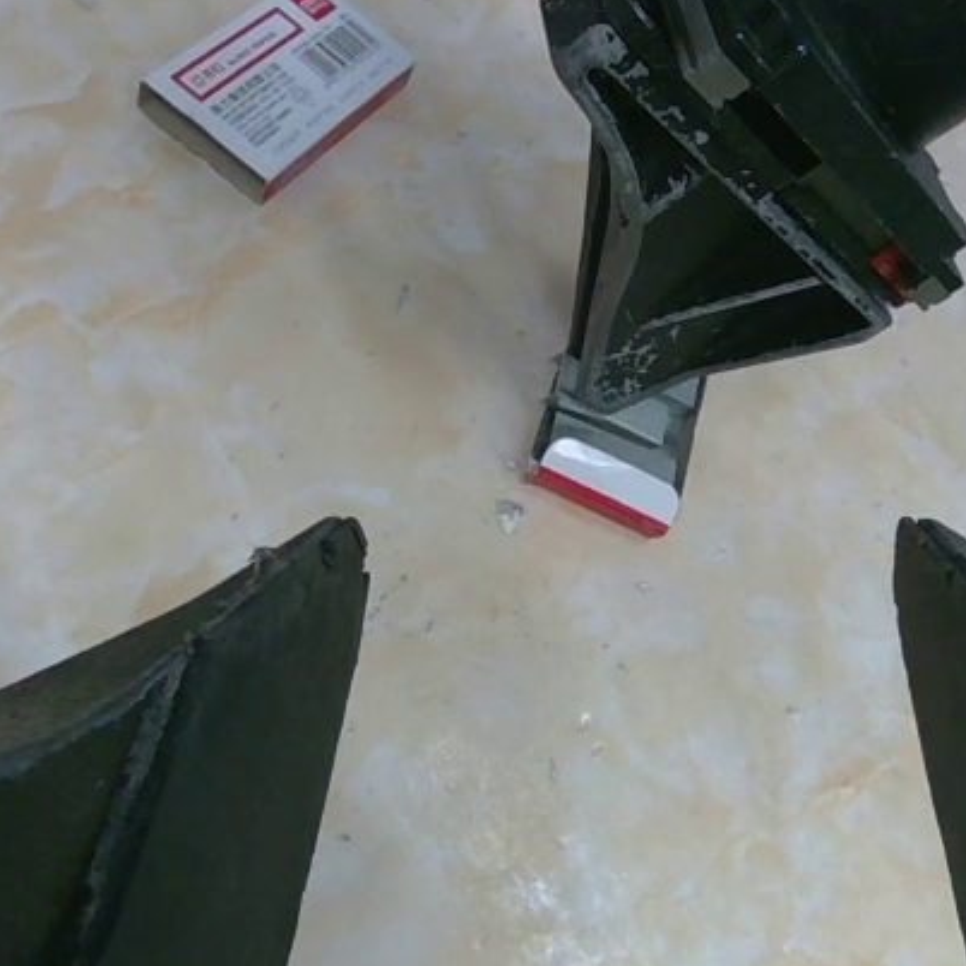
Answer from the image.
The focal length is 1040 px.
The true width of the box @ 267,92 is 4.3 centimeters.
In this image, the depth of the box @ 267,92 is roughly 26.9 centimeters.
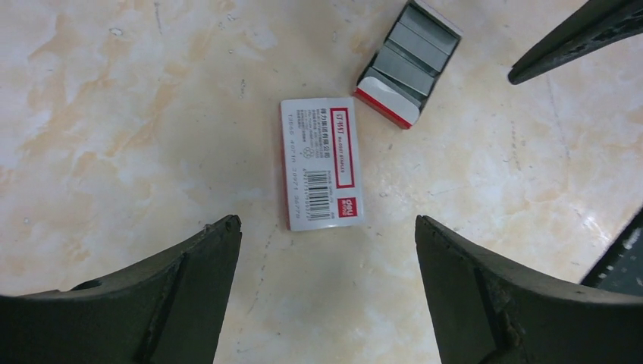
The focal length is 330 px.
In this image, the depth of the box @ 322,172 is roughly 17.0 centimeters.
